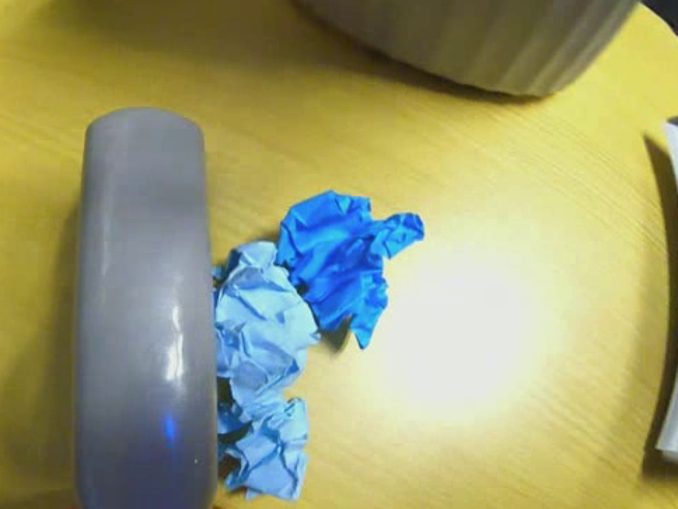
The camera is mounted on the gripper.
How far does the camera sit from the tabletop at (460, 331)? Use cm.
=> 17.5
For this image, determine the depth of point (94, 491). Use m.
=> 0.073
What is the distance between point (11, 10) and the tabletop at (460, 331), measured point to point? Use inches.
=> 12.9
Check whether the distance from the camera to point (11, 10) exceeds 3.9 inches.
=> yes
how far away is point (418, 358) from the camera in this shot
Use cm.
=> 16.7
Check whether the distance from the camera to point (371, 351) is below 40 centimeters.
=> yes
